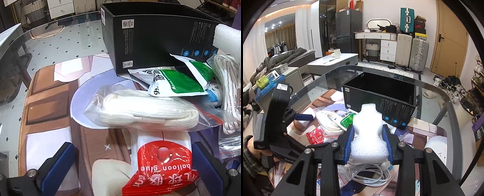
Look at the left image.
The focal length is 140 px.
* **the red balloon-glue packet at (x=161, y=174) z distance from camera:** 8 cm
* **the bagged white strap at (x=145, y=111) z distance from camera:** 9 cm
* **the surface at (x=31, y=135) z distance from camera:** 12 cm
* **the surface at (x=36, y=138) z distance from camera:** 12 cm
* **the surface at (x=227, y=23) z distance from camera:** 99 cm
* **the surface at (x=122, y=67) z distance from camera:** 16 cm
